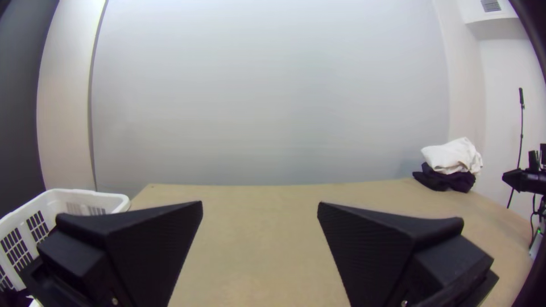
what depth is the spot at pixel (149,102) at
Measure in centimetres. 60.8 centimetres
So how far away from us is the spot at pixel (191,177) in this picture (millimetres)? 685 millimetres
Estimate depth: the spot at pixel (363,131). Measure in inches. 27.7 inches
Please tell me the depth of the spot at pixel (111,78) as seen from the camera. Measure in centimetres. 56.4 centimetres
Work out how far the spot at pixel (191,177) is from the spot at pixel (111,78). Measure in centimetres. 52.3 centimetres
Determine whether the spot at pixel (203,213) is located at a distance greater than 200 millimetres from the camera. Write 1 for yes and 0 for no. 1
